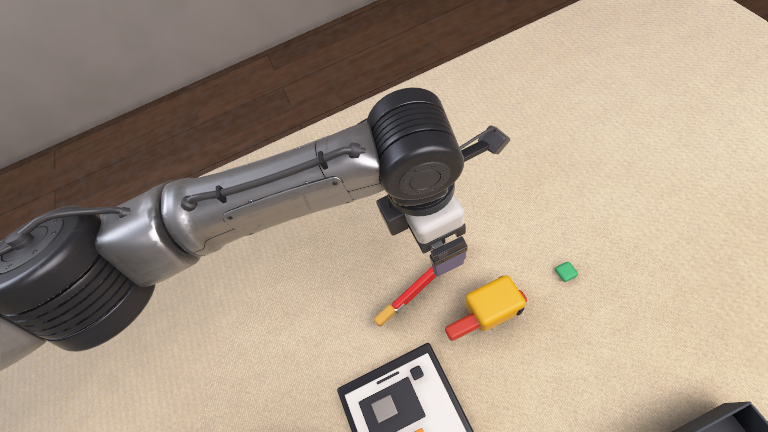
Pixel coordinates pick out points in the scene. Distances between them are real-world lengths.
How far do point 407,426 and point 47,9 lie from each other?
2.08 metres

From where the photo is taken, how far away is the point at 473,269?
61.9 cm

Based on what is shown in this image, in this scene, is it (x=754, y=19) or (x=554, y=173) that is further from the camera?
(x=754, y=19)

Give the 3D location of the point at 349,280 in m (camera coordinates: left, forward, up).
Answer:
(0.056, 0.645, -0.106)

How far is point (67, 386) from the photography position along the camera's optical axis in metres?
0.64

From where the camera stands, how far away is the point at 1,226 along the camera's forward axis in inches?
72.62

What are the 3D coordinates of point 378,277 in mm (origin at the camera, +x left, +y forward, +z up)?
(9, 639, -100)

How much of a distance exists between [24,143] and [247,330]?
2149 mm

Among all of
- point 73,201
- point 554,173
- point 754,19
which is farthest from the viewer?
point 73,201

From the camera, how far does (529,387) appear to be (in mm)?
532

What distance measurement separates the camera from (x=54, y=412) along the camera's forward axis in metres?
0.62

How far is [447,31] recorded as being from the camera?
6.404 ft

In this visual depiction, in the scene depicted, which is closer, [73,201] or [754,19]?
[754,19]

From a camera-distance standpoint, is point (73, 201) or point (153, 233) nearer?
point (153, 233)

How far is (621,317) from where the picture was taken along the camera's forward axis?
55.3 centimetres

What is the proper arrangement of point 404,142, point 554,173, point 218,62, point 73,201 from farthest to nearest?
point 218,62
point 73,201
point 554,173
point 404,142

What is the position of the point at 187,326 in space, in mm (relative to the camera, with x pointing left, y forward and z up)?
(327, 655, -184)

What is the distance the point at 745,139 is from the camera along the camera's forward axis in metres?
0.64

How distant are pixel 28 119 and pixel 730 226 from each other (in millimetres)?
2627

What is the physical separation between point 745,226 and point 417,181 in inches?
22.38

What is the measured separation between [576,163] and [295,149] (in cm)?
52.7

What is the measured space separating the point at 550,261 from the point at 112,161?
2.08 metres

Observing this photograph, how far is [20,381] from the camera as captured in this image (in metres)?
0.66
